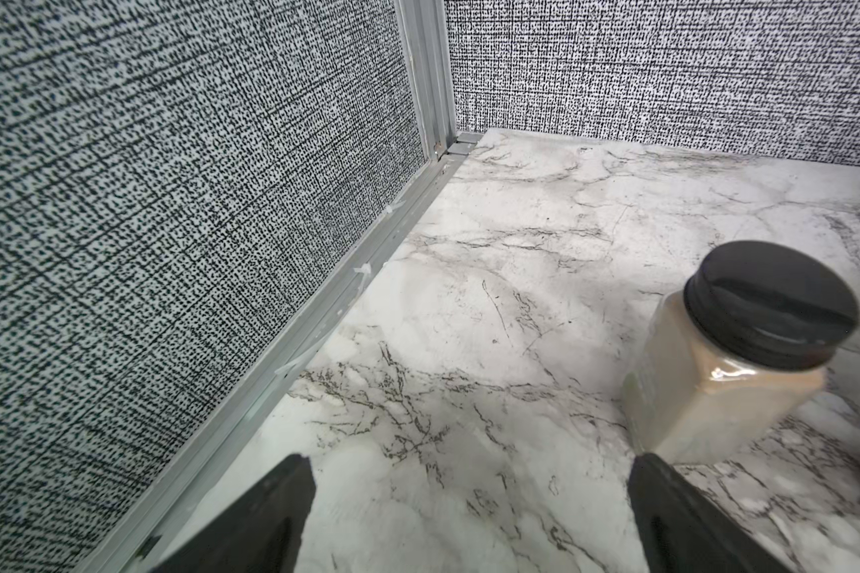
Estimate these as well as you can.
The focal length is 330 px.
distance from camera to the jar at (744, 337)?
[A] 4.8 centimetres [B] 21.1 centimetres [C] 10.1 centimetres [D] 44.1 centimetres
C
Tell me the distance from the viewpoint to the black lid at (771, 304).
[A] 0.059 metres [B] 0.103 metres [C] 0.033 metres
B
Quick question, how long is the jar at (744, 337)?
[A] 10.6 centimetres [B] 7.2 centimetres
A
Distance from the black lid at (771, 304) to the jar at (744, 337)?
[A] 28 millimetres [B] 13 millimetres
B
